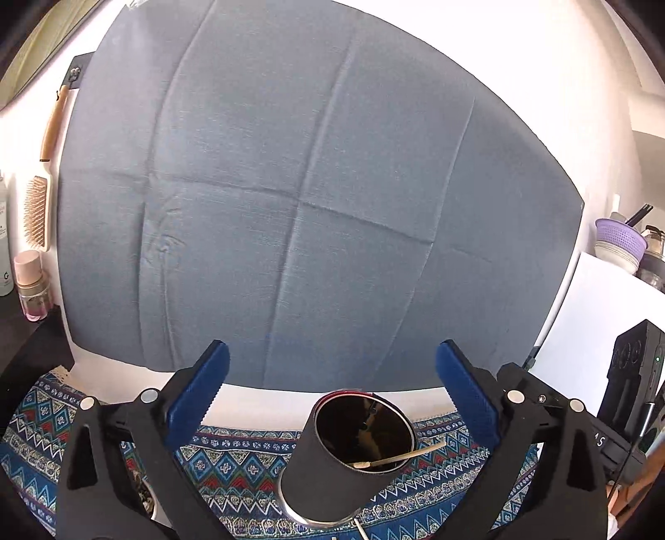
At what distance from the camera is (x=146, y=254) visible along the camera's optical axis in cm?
27.0

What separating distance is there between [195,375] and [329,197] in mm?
263

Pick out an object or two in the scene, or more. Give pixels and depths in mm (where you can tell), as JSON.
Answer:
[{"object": "black cylindrical holder", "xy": [333, 465], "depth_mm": 155}, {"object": "hairbrush", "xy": [40, 208]}, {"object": "pale wooden utensil", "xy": [400, 457], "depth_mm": 172}, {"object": "purple basket", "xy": [621, 239]}, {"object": "grey-blue creased cloth", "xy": [316, 200], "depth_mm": 301}, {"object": "blue patterned cloth", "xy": [233, 465], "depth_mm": 239}]

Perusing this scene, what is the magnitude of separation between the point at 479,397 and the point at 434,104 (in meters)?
0.372

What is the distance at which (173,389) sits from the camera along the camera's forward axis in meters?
0.069

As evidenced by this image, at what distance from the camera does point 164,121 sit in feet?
0.719

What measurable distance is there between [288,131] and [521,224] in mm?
466

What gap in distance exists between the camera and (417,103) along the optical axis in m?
0.286

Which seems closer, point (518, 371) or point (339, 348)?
point (518, 371)

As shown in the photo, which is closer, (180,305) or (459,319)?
(180,305)

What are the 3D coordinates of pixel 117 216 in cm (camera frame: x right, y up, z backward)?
(-27.9, 7.0, -24.1)

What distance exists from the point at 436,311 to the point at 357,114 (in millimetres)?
336

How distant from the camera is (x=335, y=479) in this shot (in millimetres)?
155

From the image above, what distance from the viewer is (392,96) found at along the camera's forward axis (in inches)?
10.87

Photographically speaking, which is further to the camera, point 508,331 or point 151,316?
point 508,331

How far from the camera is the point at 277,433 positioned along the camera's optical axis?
1.067 feet

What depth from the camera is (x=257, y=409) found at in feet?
1.200

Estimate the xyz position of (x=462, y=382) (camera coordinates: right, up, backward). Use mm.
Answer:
(50, -43, -81)
